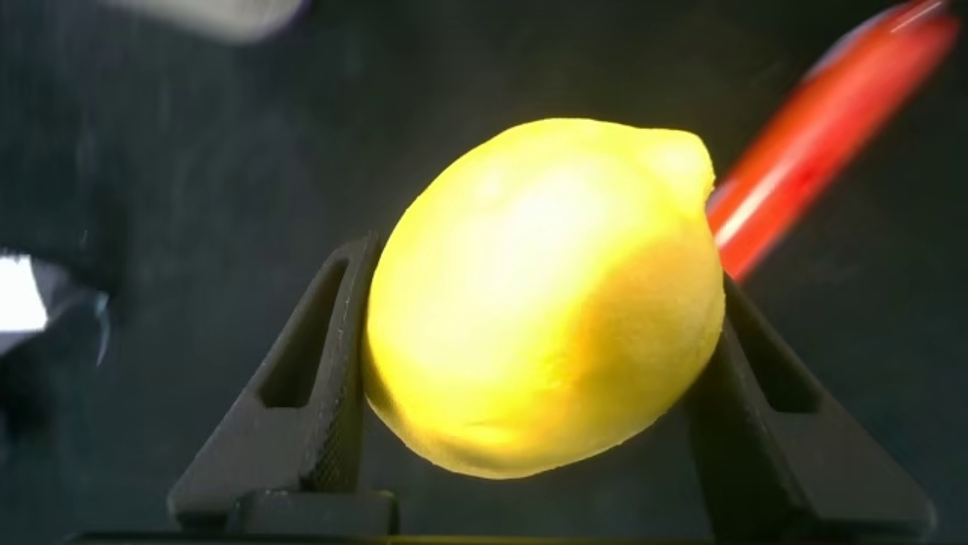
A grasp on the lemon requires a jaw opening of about 63 millimeters.
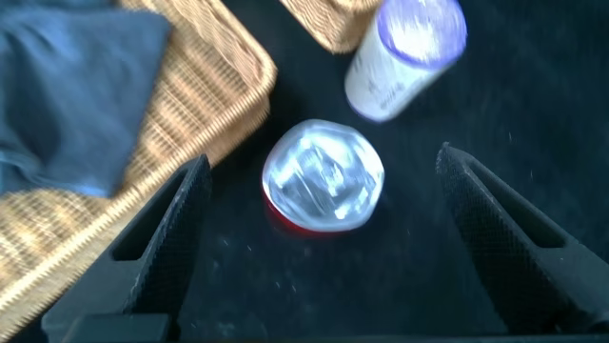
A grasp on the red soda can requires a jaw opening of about 56 millimeters.
